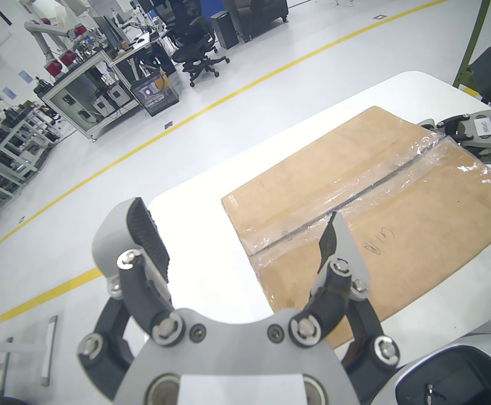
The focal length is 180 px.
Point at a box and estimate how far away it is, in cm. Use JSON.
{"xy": [413, 198], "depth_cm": 20.6}
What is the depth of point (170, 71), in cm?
328.4
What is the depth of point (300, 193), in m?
0.264
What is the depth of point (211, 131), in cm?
183.8
